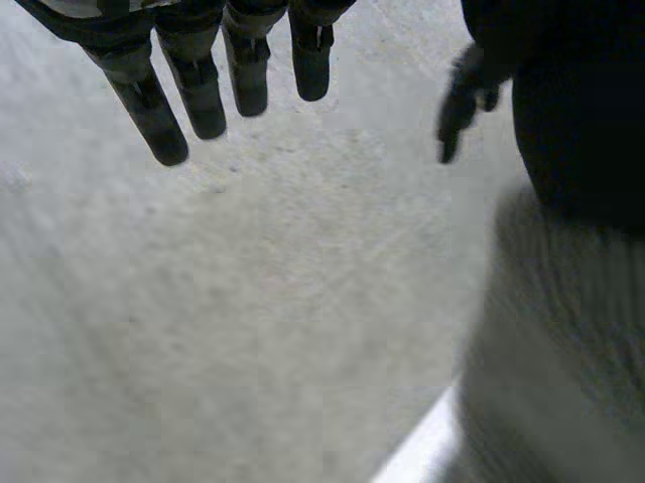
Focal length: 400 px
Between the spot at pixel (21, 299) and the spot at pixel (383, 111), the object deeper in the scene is the spot at pixel (383, 111).
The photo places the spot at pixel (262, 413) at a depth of 61.2 centimetres.
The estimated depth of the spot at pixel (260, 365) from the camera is 64.1 centimetres.
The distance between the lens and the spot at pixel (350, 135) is 96.7 centimetres.
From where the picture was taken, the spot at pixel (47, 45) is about 70.8 centimetres away.
